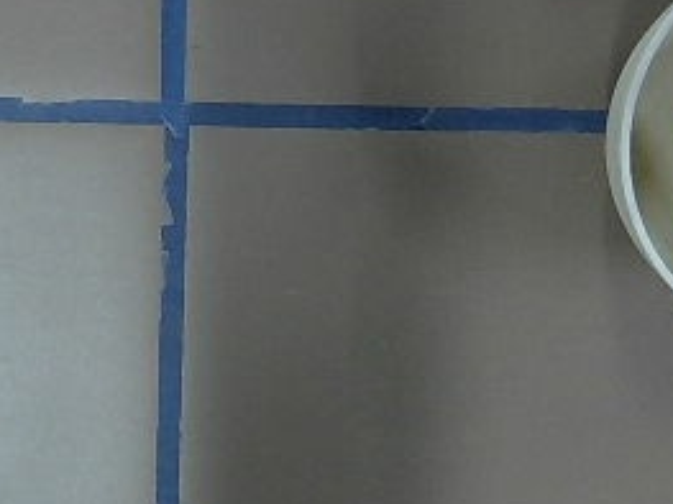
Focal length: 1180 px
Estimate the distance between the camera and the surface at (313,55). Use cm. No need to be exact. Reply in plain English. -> The surface at (313,55) is at a depth of 49 centimeters.
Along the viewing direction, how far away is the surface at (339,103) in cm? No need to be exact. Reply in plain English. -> Relative to the camera, the surface at (339,103) sits at a depth of 49 centimeters.
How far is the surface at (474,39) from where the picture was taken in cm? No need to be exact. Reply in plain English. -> The depth of the surface at (474,39) is 50 centimeters.
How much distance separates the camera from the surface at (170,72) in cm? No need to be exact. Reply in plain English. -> The surface at (170,72) is at a depth of 48 centimeters.
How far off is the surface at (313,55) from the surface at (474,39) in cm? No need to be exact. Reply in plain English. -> Measured in 3D, the distance from the surface at (474,39) to the surface at (313,55) is 7 centimeters.
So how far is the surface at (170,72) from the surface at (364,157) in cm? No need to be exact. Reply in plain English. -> The real-world distance between the surface at (170,72) and the surface at (364,157) is approximately 9 centimeters.
